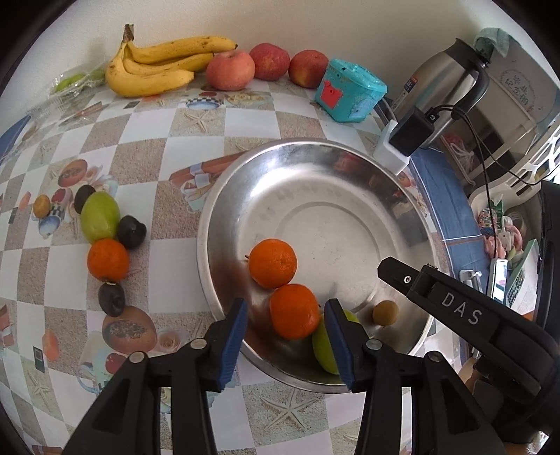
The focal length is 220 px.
How far away does pixel [429, 302] sit from the point where this was shot? Answer: It's about 7.7 centimetres away.
I want to know how far pixel [293, 153] is from the camera. Answer: I'd say 20.2 centimetres.
Find which of pixel [303, 226] and pixel [245, 289] lies farther from the camera. Answer: That would be pixel [303, 226].
Identify the one closer to the camera: pixel [357, 186] or pixel [242, 228]. Answer: Pixel [242, 228].
Camera-to-pixel [385, 158] range? Answer: 26.8 centimetres or so.
Pixel [357, 186] to pixel [429, 302], how far? Answer: I'd say 18.5 centimetres.
